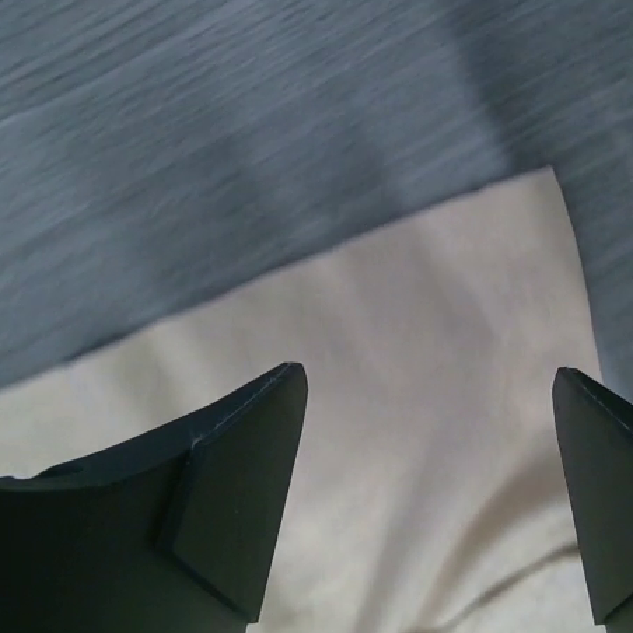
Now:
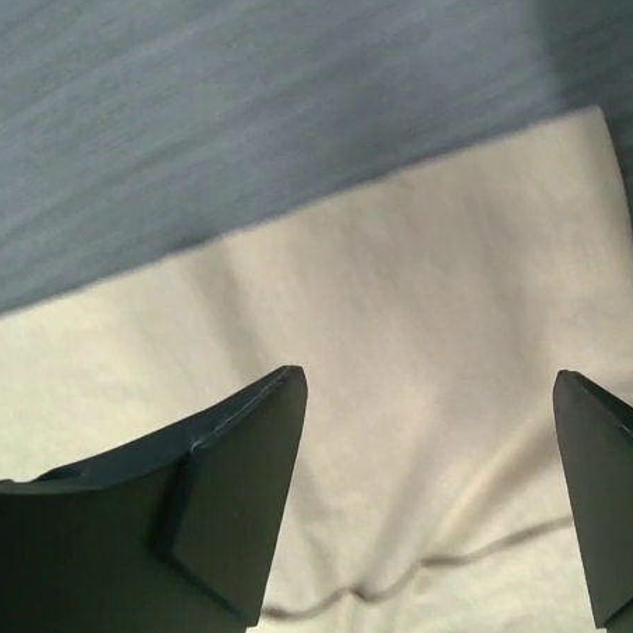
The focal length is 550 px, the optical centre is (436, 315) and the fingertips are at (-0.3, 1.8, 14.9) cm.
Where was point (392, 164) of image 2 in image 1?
[335, 238]
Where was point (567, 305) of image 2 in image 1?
[530, 359]
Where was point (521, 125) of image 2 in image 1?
[474, 187]
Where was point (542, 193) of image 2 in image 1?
[498, 251]
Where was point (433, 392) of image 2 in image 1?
[401, 467]
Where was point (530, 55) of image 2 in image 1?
[464, 103]
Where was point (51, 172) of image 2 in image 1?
out of view
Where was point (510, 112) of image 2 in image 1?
[452, 164]
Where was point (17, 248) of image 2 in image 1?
out of view
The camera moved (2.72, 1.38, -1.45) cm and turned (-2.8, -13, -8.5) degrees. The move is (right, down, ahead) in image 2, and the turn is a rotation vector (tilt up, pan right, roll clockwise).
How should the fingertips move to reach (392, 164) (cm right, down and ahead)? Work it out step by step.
Same point in image 1: (335, 238)
Lens distortion: small
With the camera's turn undone = (335, 238) rotated by (2.8, 13, 8.5) degrees = (475, 207)
Disparity in x = 475 - 392 = 83 px
Pixels from centre = 475 - 436 = 39 px
Depth = (focal length * move right - pixels from centre * move ahead) / disparity = (550 * 2.72 - 39 * (-1.45)) / 83 = (1496 - (-56.55)) / 83 = 1552.55 / 83 = 18.7 cm
Right of the camera = (x - centre x) * depth / focal length = (392 - 436) * 18.7 / 550 = -1.5 cm
Down from the camera = (y - centre y) * depth / focal length = (164 - 315) * 18.7 / 550 = -5.1 cm
Offset = (right, down, depth) - fingertips = (-1.5, -5.1, 18.7) - (-0.3, 1.8, 14.9) = (-1.2, -6.9, 3.8) cm
Between the fingers? no
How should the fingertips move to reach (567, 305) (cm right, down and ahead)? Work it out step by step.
Same point in image 1: (530, 359)
Lens distortion: small
With the camera's turn undone = (530, 359) rotated by (2.8, 13, 8.5) degrees = (659, 358)
Disparity in x = 659 - 567 = 92 px
Pixels from centre = 659 - 436 = 223 px
Depth = (focal length * move right - pixels from centre * move ahead) / disparity = (550 * 2.72 - 223 * (-1.45)) / 92 = (1496 - (-323.35)) / 92 = 1819.35 / 92 = 19.8 cm
Right of the camera = (x - centre x) * depth / focal length = (567 - 436) * 19.8 / 550 = 4.7 cm
Down from the camera = (y - centre y) * depth / focal length = (305 - 315) * 19.8 / 550 = -0.4 cm
Offset = (right, down, depth) - fingertips = (4.7, -0.4, 19.8) - (-0.3, 1.8, 14.9) = (5.0, -2.2, 4.9) cm
Between the fingers? no
